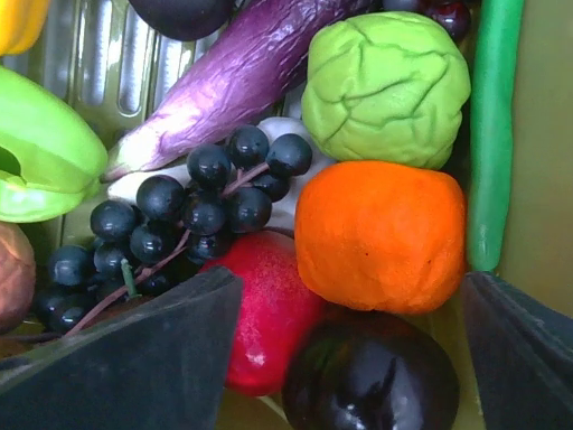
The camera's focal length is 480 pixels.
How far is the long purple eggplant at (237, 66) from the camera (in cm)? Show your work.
Physical size ≈ 3.4 cm
Endpoints: (213, 44), (275, 101)
Size in the image = √((275 - 213)² + (101 - 44)²) = 84 px
Distance = focal length · physical size / size in the image = 480 · 3.4 / 84 = 19.4 cm
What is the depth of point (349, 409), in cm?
16.7
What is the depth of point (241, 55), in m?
0.20
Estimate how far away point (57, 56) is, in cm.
22.4
